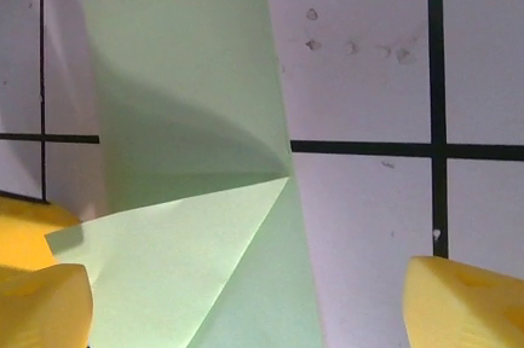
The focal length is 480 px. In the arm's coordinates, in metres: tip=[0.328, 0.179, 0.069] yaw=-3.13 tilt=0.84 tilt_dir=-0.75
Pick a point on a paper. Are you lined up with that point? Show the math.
Paper: at (200, 267)
Spot straight below the gripper: (370, 239)
Offset right in the picture ≈ -0.065 m
Offset up in the picture ≈ -0.016 m
Picture right, in the arm's axes = (cos(yaw), sin(yaw)) = (cos(-3.13), sin(-3.13)) = (-1.000, -0.012)
Picture up, in the arm's axes = (-sin(yaw), cos(yaw)) = (0.012, -1.000)
Move = offset right × picture right + offset up × picture up = -0.065 × (-1.000, -0.012) + (-0.016) × (0.012, -1.000) = (0.065, 0.017) m
Goal = tip + move = (0.328, 0.179) + (0.065, 0.017) = (0.393, 0.196) m
Length of the move = √(0.065² + 0.017²) = 0.067 m
Lined up (within 0.02 m)? 0.067 ≥ 0.02, so no
